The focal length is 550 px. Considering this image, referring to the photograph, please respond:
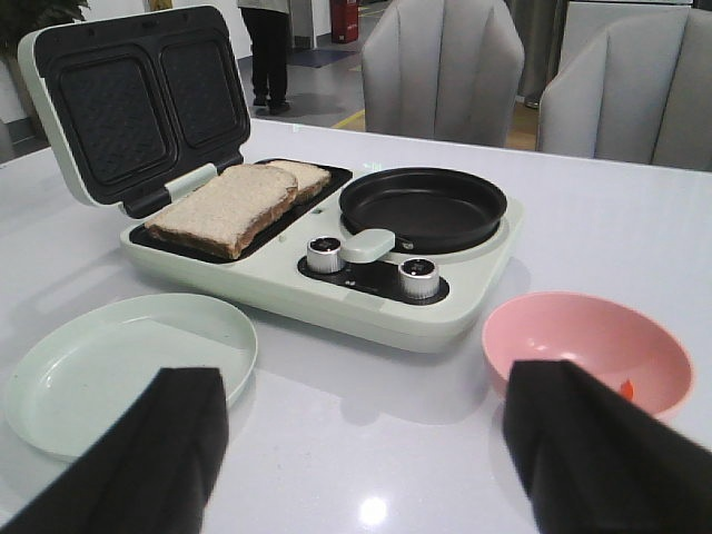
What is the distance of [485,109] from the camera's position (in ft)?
5.566

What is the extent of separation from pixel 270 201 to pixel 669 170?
23.79 inches

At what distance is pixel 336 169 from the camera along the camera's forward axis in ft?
2.202

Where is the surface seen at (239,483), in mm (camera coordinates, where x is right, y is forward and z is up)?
(-73, 354, -147)

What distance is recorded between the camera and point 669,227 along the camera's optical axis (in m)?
0.642

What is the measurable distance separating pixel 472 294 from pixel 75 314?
37.1 centimetres

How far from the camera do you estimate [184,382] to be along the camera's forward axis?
0.311 feet

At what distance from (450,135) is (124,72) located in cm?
139.9

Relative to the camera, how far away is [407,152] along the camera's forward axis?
89.0 cm

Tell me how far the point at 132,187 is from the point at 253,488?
342mm

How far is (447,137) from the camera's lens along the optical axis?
5.986 ft

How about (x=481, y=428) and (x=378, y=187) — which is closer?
(x=481, y=428)

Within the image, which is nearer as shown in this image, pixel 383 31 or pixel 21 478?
pixel 21 478

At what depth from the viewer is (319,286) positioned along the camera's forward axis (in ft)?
1.451

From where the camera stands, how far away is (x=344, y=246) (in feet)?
1.362

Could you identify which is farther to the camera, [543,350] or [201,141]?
[201,141]

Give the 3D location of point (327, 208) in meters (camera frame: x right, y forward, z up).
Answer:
(-0.027, 0.572, 0.048)

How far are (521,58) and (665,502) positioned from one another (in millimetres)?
1682

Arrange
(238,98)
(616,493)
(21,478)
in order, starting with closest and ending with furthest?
(616,493), (21,478), (238,98)

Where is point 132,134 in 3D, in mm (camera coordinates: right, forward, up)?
(-224, 562, 123)

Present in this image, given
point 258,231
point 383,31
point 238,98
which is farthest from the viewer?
point 383,31

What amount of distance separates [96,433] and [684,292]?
525 millimetres

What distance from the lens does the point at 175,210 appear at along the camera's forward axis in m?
0.535
